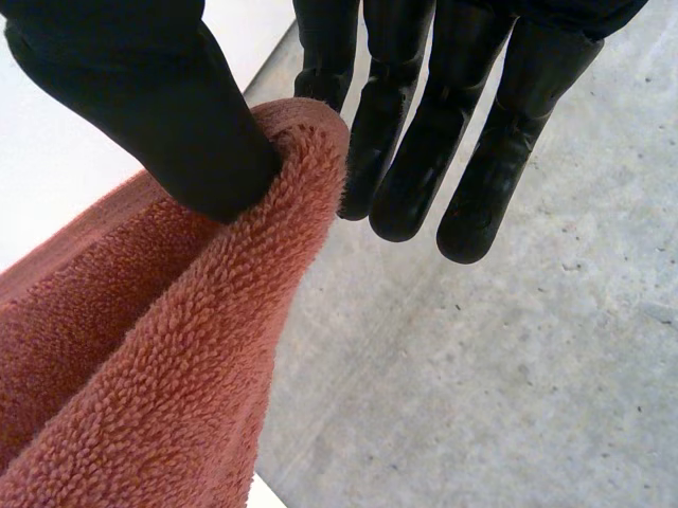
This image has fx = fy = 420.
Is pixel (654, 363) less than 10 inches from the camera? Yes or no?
No.
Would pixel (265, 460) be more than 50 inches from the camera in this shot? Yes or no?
No.
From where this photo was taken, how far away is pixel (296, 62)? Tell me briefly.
35.9 inches.
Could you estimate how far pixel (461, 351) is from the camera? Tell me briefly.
It's roughly 25.2 inches from the lens.
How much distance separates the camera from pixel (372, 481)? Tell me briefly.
The camera is 25.2 inches from pixel (372, 481).
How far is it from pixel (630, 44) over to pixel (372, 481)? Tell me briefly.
Around 31.4 inches.
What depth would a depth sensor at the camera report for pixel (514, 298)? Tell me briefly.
That's 24.8 inches.
